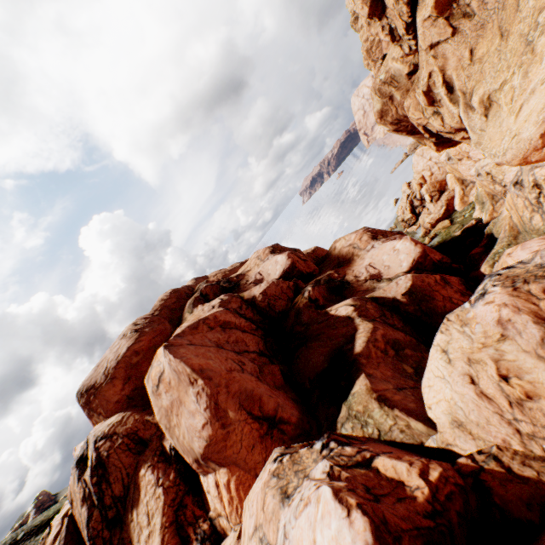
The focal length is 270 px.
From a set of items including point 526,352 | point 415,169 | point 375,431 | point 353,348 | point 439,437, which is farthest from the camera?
point 415,169

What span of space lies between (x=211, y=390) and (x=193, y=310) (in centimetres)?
1927

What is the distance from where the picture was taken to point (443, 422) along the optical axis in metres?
11.7

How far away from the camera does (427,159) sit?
52.8 m

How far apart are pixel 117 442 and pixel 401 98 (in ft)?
166

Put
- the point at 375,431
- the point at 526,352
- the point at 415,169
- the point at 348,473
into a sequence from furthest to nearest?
the point at 415,169 → the point at 375,431 → the point at 526,352 → the point at 348,473

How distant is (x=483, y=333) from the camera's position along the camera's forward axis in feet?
36.7

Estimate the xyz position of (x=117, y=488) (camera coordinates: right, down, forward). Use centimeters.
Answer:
(-1367, 1910, 2411)

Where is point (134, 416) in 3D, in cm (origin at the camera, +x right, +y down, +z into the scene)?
(-1378, 1438, 2714)

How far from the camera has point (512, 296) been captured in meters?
11.0

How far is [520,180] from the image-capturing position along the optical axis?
73.3ft

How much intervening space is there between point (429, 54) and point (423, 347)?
909 inches

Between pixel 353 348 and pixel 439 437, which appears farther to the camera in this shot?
pixel 353 348

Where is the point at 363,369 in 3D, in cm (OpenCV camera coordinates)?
(560, 596, 1681)

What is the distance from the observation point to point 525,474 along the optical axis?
850cm

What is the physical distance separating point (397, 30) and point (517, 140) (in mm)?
14918

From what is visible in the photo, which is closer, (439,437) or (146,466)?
(439,437)

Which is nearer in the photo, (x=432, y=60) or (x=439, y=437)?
(x=439, y=437)

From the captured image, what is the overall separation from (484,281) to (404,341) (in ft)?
28.2

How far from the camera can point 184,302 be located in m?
41.6

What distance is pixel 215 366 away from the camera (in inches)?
802

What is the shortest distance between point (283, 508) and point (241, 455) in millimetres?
8771

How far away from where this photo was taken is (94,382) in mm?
29922
